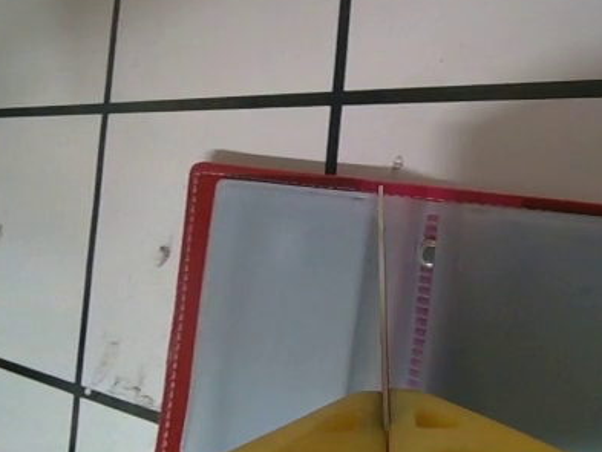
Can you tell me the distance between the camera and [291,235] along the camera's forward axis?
0.167 meters

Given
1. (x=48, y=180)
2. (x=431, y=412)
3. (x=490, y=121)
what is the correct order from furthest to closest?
(x=48, y=180), (x=490, y=121), (x=431, y=412)

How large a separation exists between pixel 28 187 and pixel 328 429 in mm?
208

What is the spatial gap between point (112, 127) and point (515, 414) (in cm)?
16.4

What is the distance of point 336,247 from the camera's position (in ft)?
0.517

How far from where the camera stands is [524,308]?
12.7cm

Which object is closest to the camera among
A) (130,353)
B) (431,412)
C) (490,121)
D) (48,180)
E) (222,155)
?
(431,412)

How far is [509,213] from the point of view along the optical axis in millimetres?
129

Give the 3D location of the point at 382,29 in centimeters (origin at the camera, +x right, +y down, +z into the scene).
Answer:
(2.1, -5.2, 15.6)

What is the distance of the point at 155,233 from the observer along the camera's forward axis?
205 mm

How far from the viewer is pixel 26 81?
0.256 meters

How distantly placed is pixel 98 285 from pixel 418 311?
12.5cm

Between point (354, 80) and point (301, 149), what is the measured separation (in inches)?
0.97

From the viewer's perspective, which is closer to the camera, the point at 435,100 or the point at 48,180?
the point at 435,100

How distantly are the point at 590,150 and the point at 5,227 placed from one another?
0.743ft

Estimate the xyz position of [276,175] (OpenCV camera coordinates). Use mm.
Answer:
(-7, -14, 174)

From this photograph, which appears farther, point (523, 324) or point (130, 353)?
point (130, 353)

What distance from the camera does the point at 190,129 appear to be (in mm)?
198

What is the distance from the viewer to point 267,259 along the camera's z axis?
17.2cm

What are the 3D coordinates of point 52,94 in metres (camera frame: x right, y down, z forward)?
(-0.095, -0.051, 0.245)

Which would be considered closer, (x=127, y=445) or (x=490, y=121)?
(x=490, y=121)

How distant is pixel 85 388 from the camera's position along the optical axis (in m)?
0.223

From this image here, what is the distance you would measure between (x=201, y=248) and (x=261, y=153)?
0.035m
